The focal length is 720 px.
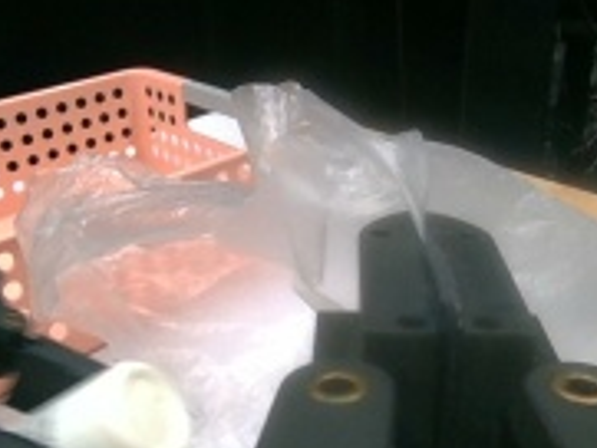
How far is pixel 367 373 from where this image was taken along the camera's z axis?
2.93 inches

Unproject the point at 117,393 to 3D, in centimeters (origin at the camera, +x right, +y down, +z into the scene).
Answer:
(-4.5, 4.3, 18.3)

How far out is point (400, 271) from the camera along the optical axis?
0.096 metres

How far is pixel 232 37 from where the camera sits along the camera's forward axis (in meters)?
1.650

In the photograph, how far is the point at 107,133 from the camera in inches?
22.28

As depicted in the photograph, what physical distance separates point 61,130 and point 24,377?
35.7cm

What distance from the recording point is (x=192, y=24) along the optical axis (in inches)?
60.61

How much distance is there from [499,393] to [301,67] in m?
1.567

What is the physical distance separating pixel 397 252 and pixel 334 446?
0.047m

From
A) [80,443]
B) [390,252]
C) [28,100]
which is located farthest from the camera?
[28,100]

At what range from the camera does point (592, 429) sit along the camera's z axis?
0.064 meters

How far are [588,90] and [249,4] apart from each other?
93.7cm

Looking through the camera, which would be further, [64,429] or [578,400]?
[64,429]

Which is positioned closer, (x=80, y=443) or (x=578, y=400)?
(x=578, y=400)

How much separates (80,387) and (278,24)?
1.477 meters

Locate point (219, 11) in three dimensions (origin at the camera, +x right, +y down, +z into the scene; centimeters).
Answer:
(-16.5, -45.5, 157.8)

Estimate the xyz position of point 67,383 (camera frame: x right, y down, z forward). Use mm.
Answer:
(-65, 46, 209)

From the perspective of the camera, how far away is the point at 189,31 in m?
1.541

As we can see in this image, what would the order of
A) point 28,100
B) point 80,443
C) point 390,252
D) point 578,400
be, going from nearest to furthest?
point 578,400 → point 390,252 → point 80,443 → point 28,100

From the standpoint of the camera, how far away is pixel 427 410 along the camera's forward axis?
0.267ft

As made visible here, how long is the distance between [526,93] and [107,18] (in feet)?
3.071

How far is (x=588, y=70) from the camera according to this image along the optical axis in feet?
6.125

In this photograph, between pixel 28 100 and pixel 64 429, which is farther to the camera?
pixel 28 100
